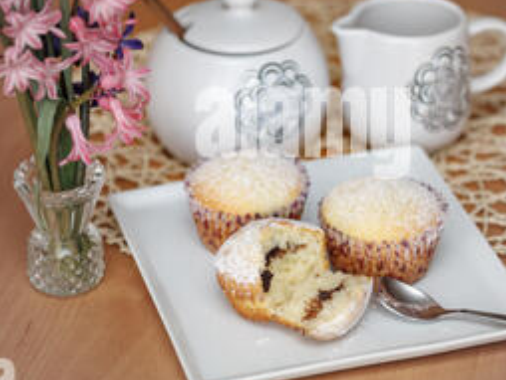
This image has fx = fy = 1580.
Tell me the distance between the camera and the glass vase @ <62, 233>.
883 mm

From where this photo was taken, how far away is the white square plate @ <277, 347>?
837 mm

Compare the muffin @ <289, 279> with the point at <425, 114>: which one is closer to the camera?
The muffin @ <289, 279>

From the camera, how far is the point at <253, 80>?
961 mm

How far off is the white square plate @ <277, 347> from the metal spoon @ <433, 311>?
86 mm

